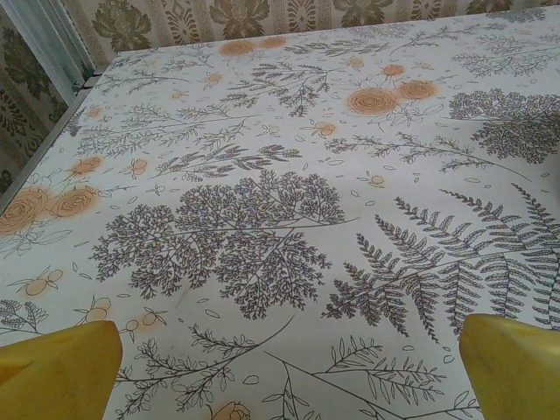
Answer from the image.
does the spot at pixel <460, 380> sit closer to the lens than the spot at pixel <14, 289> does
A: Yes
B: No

A

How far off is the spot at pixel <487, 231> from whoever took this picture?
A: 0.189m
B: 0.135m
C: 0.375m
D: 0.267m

A

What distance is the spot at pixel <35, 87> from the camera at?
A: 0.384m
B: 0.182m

A

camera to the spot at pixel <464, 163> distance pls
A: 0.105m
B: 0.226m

B

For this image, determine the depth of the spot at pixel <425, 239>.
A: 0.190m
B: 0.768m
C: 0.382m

A

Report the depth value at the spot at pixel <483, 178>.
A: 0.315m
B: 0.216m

B

